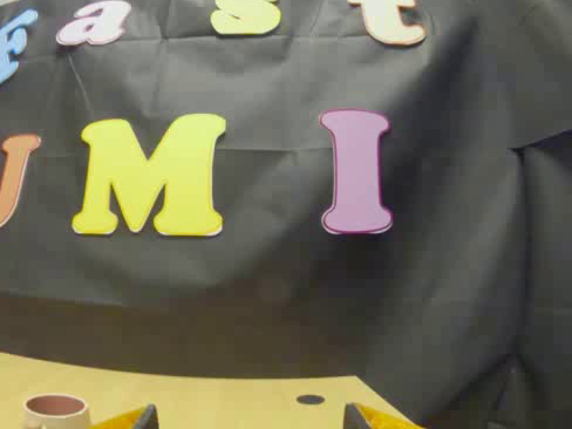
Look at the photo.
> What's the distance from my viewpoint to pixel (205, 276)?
Estimated at 29.3 in.
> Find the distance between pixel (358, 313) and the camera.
Approximately 30.0 in.
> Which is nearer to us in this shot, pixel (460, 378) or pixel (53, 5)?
Pixel (460, 378) is nearer.
